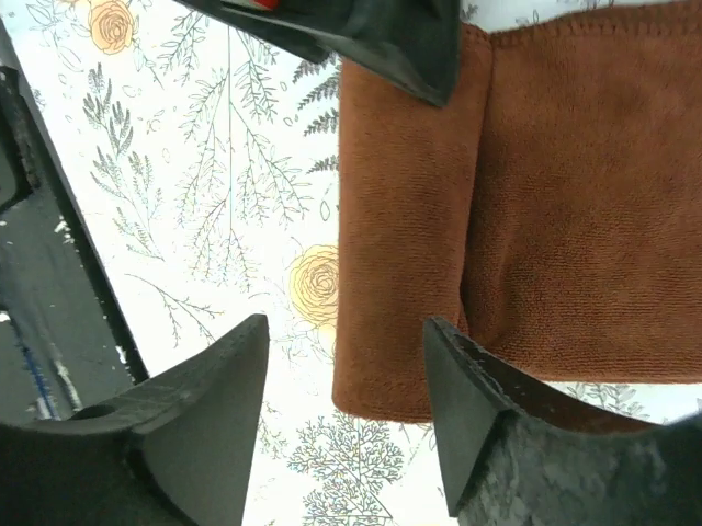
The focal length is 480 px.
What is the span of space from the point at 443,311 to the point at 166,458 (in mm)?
124

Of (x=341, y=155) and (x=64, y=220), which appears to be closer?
(x=341, y=155)

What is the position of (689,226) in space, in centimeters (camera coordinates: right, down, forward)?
(13.1, -1.4, 18.4)

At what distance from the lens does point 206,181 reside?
241 mm

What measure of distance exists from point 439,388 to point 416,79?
0.317 feet

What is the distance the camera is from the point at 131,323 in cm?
25.8

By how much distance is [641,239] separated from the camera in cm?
18.7

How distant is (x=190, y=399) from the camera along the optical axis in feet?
0.269

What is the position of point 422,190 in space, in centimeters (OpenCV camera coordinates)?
(2.6, -2.6, 17.2)

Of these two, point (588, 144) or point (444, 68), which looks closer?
point (444, 68)

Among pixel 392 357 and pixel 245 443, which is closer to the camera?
pixel 245 443

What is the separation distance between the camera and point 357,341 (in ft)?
0.570

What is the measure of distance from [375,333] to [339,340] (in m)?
0.015

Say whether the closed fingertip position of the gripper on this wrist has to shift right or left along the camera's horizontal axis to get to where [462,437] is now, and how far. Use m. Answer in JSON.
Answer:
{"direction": "right", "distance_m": 0.025}

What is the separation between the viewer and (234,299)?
0.243 m

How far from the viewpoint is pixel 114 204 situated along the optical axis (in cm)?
25.4

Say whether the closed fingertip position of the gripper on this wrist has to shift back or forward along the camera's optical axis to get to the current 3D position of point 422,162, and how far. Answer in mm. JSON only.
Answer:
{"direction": "forward", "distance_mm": 23}

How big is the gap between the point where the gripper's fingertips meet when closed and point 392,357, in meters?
0.031

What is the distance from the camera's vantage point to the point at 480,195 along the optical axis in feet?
0.657

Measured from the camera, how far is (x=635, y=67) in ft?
0.603

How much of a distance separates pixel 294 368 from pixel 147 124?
14.7 cm

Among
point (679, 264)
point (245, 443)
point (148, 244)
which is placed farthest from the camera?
point (148, 244)

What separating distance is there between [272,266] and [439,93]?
116 millimetres

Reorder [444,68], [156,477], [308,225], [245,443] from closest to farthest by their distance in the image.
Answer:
[156,477] → [245,443] → [444,68] → [308,225]

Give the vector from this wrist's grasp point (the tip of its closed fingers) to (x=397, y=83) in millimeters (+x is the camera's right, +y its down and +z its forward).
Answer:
(18, -79, 11)

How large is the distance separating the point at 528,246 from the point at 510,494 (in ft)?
0.473

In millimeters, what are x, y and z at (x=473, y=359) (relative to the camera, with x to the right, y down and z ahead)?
(27, 21, 105)
